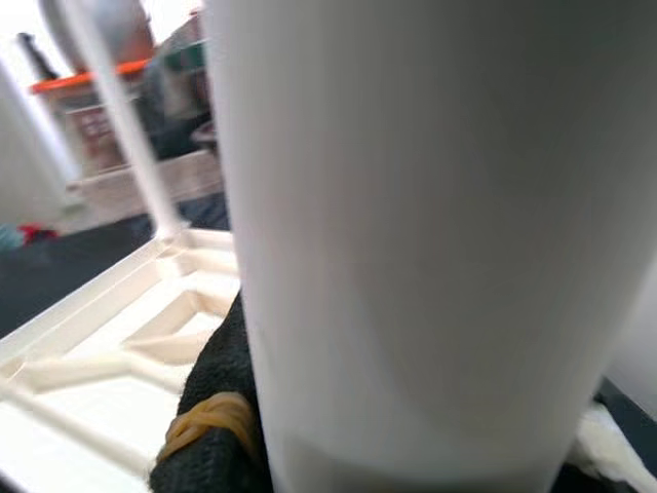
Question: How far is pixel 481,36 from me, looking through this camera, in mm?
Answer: 41mm.

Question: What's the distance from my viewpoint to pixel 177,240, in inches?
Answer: 20.9in.

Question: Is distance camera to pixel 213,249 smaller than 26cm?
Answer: No.

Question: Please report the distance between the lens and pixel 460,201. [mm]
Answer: 45mm.

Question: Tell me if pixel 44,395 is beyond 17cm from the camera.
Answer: Yes.

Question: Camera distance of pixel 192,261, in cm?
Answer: 51.2cm.

